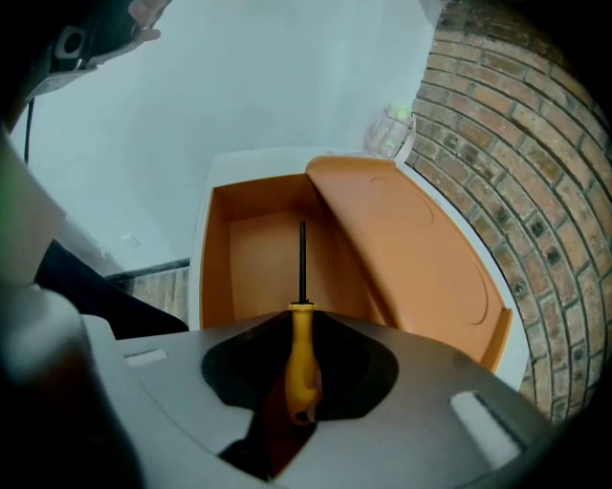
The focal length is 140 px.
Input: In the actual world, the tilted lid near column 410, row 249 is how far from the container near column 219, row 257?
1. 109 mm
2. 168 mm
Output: 2
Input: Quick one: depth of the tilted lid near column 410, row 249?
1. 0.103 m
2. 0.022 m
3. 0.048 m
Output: 1
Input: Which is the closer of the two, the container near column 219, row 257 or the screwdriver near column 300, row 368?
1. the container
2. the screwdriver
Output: 2
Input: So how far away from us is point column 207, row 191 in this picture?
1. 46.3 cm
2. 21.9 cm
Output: 2
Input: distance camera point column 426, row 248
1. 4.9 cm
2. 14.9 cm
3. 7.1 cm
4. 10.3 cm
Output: 4
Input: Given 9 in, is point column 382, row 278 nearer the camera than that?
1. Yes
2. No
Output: 1
